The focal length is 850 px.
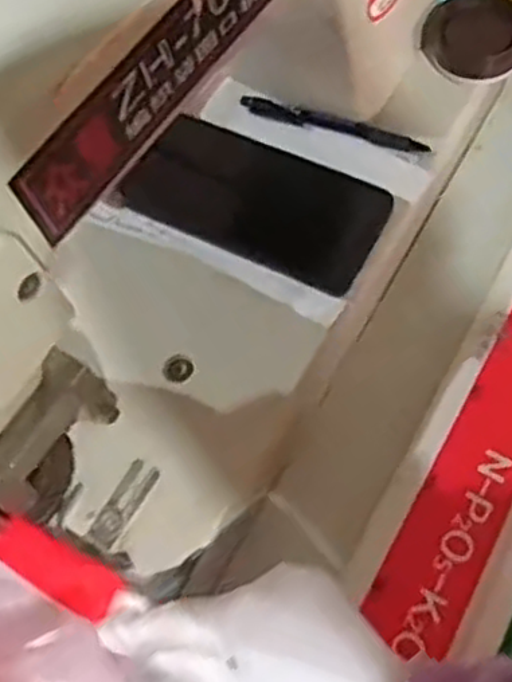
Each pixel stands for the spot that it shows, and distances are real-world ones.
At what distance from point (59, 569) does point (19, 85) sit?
26.0 cm

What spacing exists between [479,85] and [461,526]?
0.939 ft

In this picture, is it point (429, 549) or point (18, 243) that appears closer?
point (18, 243)

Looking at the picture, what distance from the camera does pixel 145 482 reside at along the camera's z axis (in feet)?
1.579

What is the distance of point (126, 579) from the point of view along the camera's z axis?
458 mm

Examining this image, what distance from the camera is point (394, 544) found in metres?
0.493

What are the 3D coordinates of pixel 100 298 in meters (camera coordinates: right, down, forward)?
(-0.096, -0.028, 0.546)

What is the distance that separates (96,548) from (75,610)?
31 millimetres

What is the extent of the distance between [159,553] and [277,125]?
277mm

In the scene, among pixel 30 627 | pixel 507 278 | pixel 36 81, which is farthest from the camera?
pixel 507 278

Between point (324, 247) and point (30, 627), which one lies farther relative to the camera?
point (324, 247)

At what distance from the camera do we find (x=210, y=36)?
373mm

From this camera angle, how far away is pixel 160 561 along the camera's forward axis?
18.13 inches

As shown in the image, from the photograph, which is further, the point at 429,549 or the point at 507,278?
the point at 507,278

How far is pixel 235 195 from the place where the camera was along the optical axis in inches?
23.52

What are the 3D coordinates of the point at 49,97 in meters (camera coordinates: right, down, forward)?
(-0.076, -0.090, 0.313)

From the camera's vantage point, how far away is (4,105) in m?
0.301

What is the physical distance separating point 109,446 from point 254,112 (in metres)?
0.238

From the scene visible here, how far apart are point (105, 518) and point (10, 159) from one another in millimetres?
227

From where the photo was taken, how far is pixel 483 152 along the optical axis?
1.936 feet

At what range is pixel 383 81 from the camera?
0.550 meters

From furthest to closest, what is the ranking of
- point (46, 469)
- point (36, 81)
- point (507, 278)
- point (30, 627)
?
point (507, 278) → point (46, 469) → point (30, 627) → point (36, 81)

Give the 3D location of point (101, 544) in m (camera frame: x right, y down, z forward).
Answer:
(-0.078, 0.103, 0.469)
